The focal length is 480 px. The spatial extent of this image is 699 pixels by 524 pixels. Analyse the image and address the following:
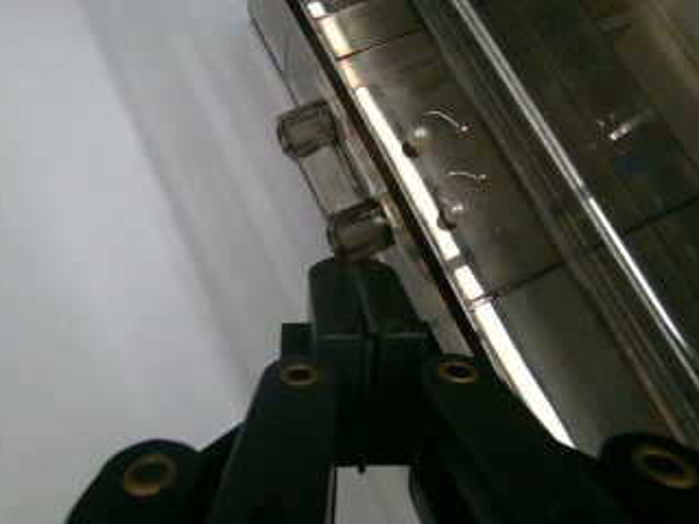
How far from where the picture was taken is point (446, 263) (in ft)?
0.32

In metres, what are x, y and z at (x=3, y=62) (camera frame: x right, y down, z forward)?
(-0.146, -0.085, 0.187)

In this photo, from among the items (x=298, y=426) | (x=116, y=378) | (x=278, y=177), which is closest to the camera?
(x=298, y=426)

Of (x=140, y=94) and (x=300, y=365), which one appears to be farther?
(x=140, y=94)

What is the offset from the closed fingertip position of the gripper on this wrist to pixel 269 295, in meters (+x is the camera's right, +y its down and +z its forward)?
(-0.029, 0.006, 0.067)

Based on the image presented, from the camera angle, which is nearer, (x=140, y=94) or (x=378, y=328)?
(x=378, y=328)

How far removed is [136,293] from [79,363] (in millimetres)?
32

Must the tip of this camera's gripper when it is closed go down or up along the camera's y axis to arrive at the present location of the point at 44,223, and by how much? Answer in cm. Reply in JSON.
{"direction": "up", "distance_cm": 2.1}

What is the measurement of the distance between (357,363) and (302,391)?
1.5cm

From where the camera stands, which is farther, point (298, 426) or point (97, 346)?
point (97, 346)

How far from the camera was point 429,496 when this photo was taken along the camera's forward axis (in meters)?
0.07

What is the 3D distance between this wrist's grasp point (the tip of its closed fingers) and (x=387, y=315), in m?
0.03

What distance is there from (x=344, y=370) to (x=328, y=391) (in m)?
0.01

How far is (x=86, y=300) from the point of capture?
0.17m

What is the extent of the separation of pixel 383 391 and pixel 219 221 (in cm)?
12.6

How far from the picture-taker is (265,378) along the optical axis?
0.225ft

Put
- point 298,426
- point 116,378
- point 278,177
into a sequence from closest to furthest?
point 298,426
point 116,378
point 278,177

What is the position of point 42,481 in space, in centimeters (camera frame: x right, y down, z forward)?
(-10.6, 7.6, 15.5)

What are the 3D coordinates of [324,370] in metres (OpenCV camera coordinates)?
(-0.004, 0.016, 0.071)

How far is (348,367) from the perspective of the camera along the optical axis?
0.08 meters

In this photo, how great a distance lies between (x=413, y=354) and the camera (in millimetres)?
78

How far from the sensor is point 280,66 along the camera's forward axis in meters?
0.19

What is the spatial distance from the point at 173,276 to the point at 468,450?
0.15m

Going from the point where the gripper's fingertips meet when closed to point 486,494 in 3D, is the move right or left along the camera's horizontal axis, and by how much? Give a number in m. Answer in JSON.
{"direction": "right", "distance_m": 0.016}

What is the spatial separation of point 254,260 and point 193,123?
0.211 ft

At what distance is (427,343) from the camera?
79mm

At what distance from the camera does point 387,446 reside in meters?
0.08
